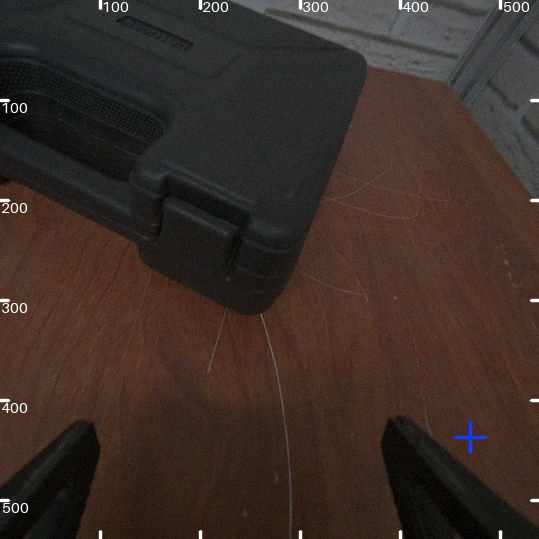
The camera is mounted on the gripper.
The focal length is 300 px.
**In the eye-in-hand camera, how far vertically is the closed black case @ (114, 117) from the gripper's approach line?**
That's 8.2 centimeters up, gripper frame.

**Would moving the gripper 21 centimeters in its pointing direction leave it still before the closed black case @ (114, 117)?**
no

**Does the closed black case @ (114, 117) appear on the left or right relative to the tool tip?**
It's left for the closed black case @ (114, 117).

